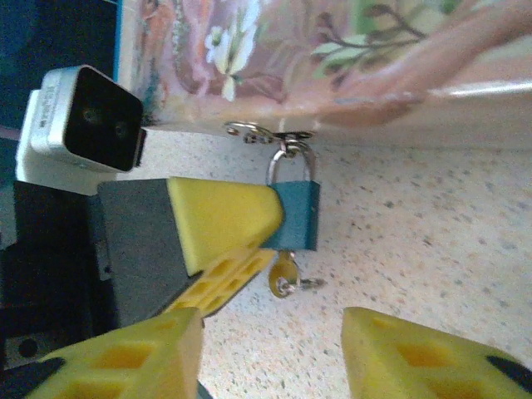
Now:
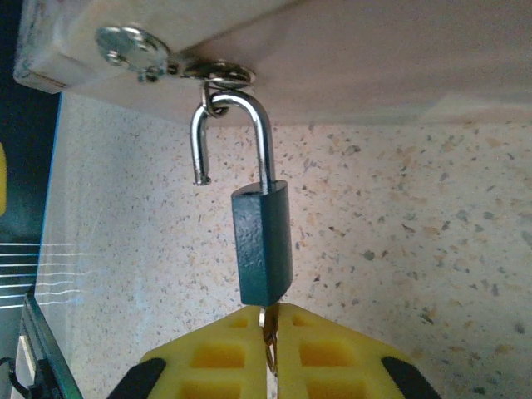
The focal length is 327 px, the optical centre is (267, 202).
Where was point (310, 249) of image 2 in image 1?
[347, 204]
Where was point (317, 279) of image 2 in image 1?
[353, 224]
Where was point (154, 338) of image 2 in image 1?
hidden
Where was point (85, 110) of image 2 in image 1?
hidden
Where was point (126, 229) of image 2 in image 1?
hidden
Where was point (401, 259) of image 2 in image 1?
[411, 205]
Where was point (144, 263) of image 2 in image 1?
hidden
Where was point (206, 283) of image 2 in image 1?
hidden
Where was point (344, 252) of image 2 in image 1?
[372, 203]
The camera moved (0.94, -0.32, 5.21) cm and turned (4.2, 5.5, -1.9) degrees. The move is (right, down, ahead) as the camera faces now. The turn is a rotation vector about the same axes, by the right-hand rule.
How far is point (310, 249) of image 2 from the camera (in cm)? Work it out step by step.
In image 1: (347, 204)
Lens distortion: small
With the camera's turn undone = (347, 204) rotated by (-4.2, -5.5, 1.9) degrees = (314, 230)
Parallax in y = 230 - 249 = -19 px
Pixels from centre = 230 - 202 = 28 px
Depth = (focal length · move down - pixels from centre · move ahead) / parallax = (327 · (-0.32) - 28 · 5.21) / (-19) = (-104.64 - 145.88) / (-19) = -250.52 / (-19) = 13.2 cm
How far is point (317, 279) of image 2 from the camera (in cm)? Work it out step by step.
In image 1: (353, 224)
Lens distortion: small
With the camera's turn undone = (353, 224) rotated by (-4.2, -5.5, 1.9) degrees = (320, 250)
Parallax in y = 250 - 279 = -29 px
Pixels from centre = 250 - 202 = 48 px
Depth = (focal length · move down - pixels from centre · move ahead) / parallax = (327 · (-0.32) - 48 · 5.21) / (-29) = (-104.64 - 250.08) / (-29) = -354.72 / (-29) = 12.2 cm
